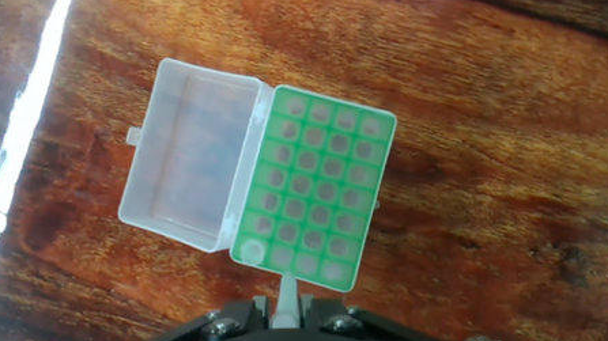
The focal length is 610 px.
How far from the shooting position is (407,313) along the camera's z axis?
550mm

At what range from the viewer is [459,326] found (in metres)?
0.551

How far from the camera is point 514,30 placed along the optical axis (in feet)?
1.784

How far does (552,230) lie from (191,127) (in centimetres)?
32.6

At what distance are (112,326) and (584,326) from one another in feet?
1.357

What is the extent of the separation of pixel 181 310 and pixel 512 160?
0.321 meters

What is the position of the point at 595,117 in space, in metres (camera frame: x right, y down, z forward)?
(0.256, -0.047, 0.545)

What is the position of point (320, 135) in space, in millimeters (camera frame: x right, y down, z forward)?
(11, -24, 412)

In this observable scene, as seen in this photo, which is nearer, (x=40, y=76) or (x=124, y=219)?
(x=124, y=219)

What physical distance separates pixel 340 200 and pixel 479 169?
189 millimetres

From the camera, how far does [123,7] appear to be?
544mm

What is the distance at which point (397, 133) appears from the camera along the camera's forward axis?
54.6 centimetres

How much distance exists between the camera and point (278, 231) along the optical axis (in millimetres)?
412

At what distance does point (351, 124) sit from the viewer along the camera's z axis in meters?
0.411

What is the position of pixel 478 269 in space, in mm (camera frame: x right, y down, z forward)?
(153, 87, 549)

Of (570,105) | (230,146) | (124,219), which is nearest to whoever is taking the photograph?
(124,219)

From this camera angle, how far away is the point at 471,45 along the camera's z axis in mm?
544

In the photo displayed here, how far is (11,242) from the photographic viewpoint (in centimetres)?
54.9

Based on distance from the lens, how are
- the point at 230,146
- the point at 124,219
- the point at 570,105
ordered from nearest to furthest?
the point at 124,219, the point at 230,146, the point at 570,105

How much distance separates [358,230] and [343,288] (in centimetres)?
4.0

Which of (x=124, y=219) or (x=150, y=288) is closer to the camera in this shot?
(x=124, y=219)

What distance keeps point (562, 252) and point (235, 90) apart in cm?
32.0
